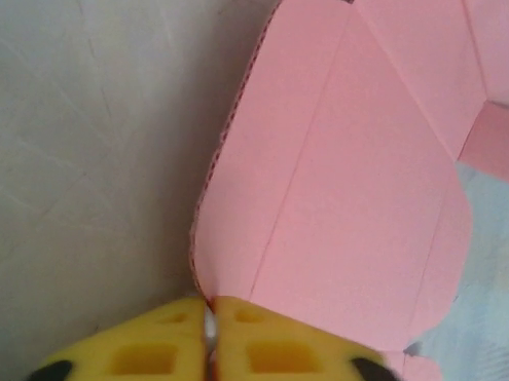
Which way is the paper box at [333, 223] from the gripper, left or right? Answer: Right
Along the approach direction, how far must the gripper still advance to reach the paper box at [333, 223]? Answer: 0.041 m
